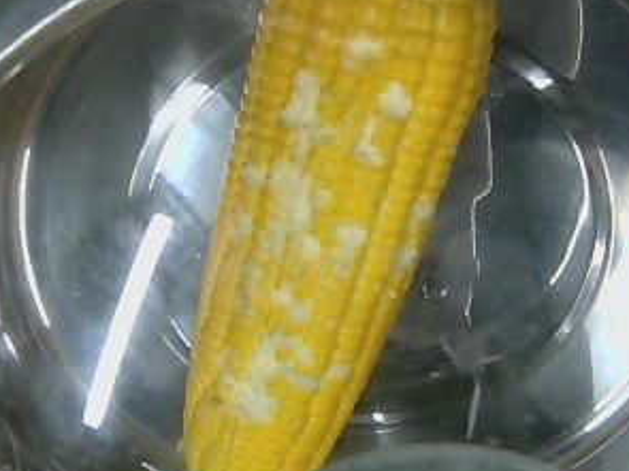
> Could you estimate how much farther the point at column 320, row 457 is from the camera than the point at column 344, row 109? Tell me briefly.
The point at column 320, row 457 is farther by 5.3 cm.
> Along the viewing direction, how far away is the point at column 536, row 416? Tell me briefly.
29.8 cm or so.
> Please give distance of the point at column 344, row 109 from the point at column 536, row 416. Tell me briefly.
About 14.1 cm, straight-line.
> distance from camera to the point at column 384, row 47? Tell me briefly.
Depth: 19.5 cm.
> At what distance from the camera does the point at column 182, row 192 appear? Tell me briefly.
Roughly 27.8 cm.
> how far away is the point at column 625, row 143 from the camera in this shot
Tell me briefly.
It's 26.3 cm away.
> Judging from the image, how far is the point at column 546, row 446 from the point at column 182, row 192? Tell me briefly.
13.3 cm or so.
